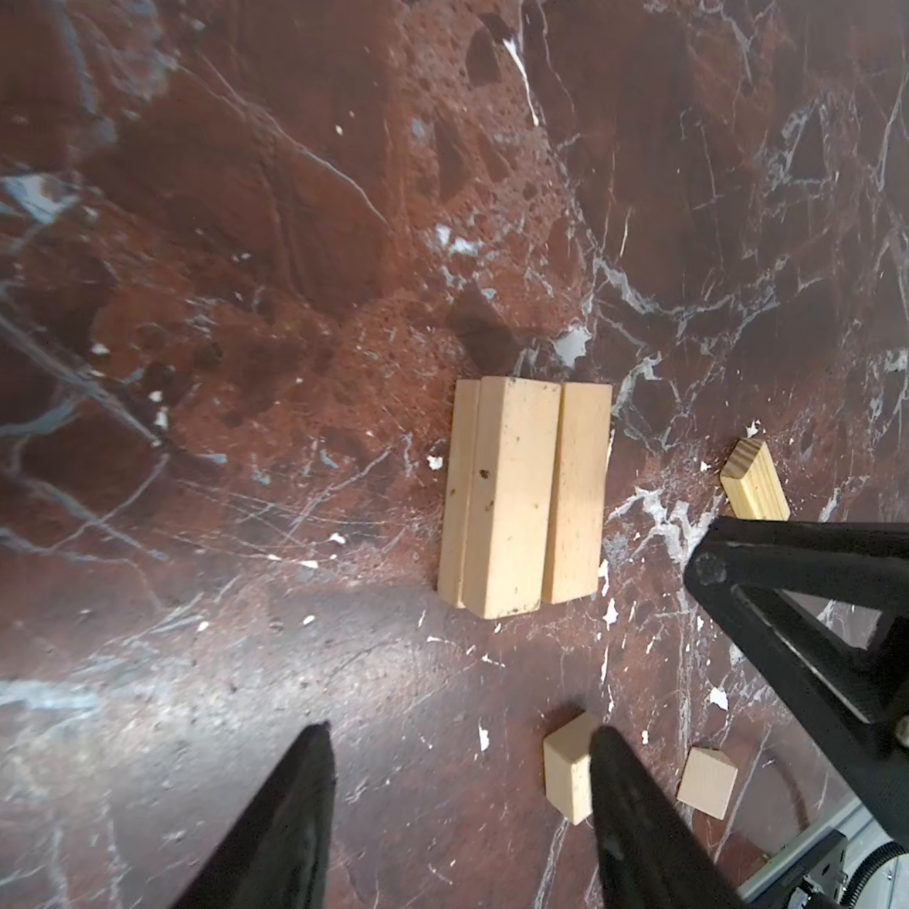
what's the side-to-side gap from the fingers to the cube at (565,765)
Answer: right by 1.7 in
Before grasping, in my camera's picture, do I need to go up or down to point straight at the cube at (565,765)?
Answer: down
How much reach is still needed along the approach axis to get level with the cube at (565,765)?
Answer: approx. 3.4 in
